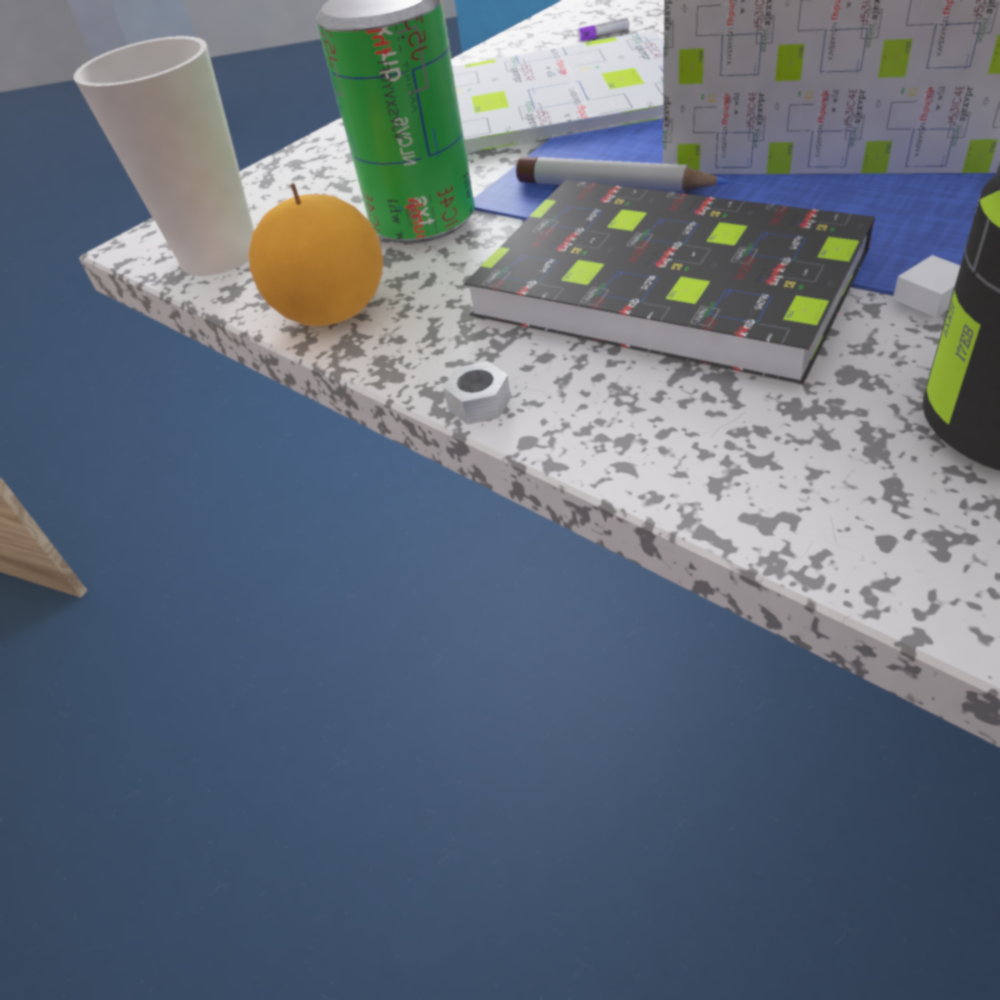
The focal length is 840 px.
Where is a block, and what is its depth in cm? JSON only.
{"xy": [927, 286], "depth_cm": 38.2}
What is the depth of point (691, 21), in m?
0.454
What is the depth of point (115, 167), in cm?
244.8
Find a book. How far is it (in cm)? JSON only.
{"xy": [561, 91], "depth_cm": 61.2}
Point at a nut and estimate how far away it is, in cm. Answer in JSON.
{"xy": [478, 402], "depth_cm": 37.1}
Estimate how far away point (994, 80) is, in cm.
43.5
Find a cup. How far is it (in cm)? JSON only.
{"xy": [174, 147], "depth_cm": 45.1}
